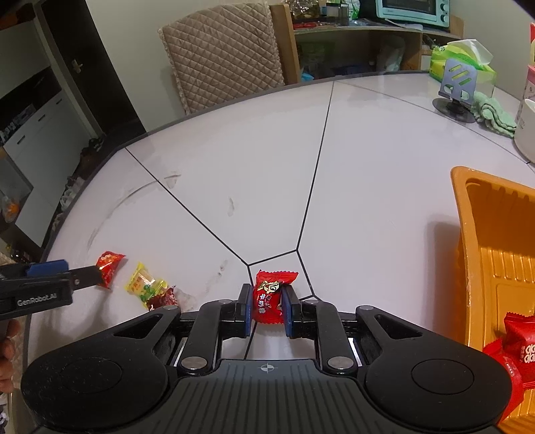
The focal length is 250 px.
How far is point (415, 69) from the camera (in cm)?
81.4
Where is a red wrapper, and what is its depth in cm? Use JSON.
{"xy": [269, 299], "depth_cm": 13.7}
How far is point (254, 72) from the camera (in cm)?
87.1
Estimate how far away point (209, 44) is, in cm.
75.5
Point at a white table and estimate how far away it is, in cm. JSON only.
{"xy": [268, 167], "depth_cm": 29.3}
